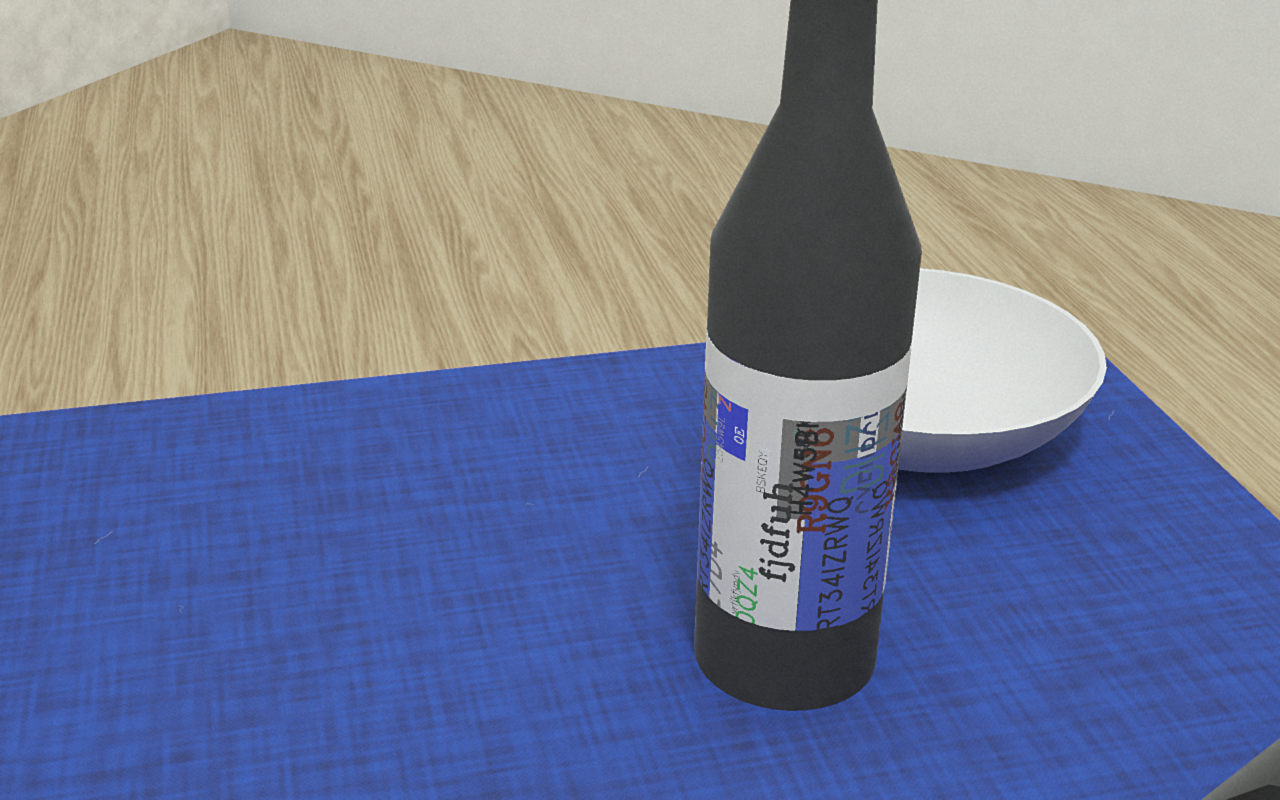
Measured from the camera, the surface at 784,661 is 24.6 inches away.
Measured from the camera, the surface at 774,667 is 24.7 inches away.
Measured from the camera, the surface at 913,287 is 22.4 inches away.
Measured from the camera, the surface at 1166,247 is 107.2 inches away.
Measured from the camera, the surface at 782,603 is 24.1 inches away.
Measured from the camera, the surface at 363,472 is 31.0 inches away.
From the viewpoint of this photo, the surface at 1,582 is 27.7 inches away.
